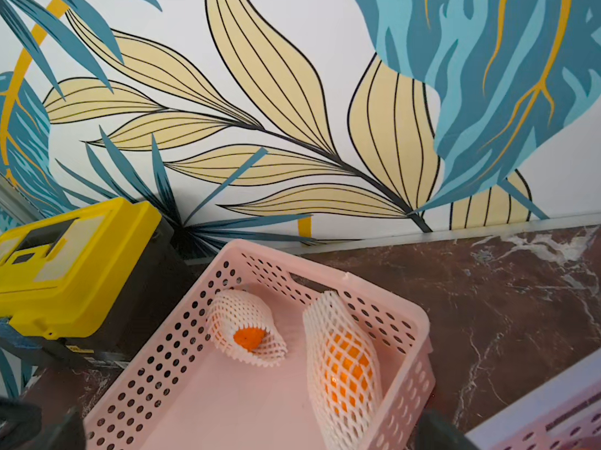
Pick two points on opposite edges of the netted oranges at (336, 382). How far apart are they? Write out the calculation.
True span: about 5.9 cm
Opposite edges: (308, 385), (380, 378)
Span in the image = sqrt((380 - 308)^2 + (385 - 378)^2) = 72 px
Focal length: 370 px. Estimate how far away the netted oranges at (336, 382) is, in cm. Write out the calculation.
Depth = focal length * true span / span in the image = 370 * 5.9 / 72 = 30.3 cm
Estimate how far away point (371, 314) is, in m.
0.330
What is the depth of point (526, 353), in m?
0.303
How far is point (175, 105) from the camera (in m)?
0.449
